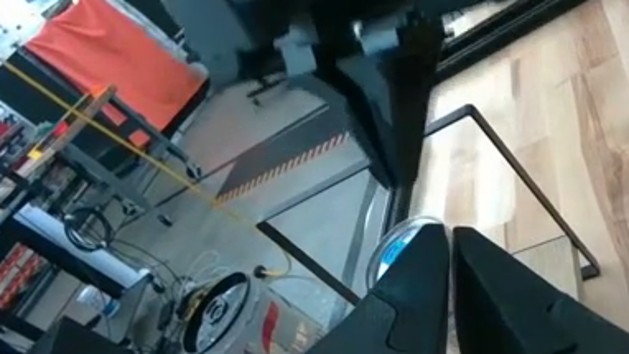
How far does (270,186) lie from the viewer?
11.442ft

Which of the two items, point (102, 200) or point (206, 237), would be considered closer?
point (206, 237)

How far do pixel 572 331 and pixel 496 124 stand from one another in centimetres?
57.6

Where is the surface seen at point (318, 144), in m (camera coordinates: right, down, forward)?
(0.037, -0.209, 3.389)

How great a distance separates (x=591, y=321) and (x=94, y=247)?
3.793 meters

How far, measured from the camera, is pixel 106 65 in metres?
5.324

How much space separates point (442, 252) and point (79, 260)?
376.2cm

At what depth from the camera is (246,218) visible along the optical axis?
11.215 ft

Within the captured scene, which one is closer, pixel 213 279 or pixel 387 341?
pixel 387 341

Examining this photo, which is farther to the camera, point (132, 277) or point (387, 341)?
point (132, 277)

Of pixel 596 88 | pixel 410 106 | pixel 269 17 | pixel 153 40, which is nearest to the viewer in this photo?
pixel 269 17

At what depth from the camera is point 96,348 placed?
2.522m

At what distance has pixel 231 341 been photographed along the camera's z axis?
0.304 metres

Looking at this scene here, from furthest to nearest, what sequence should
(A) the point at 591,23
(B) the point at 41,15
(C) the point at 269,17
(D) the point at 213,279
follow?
1. (B) the point at 41,15
2. (D) the point at 213,279
3. (A) the point at 591,23
4. (C) the point at 269,17

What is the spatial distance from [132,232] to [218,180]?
3.303 feet

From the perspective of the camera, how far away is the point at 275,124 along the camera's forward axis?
13.981ft

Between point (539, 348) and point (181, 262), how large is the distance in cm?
377.8

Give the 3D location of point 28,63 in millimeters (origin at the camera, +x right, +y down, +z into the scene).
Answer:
(-2394, -975, 4909)

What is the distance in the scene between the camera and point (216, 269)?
3239 mm

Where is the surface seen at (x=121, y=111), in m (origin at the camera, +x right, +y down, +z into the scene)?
(-1.519, -0.534, 4.534)

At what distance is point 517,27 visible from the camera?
27.27 inches

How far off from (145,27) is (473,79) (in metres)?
5.394

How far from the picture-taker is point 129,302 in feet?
11.614
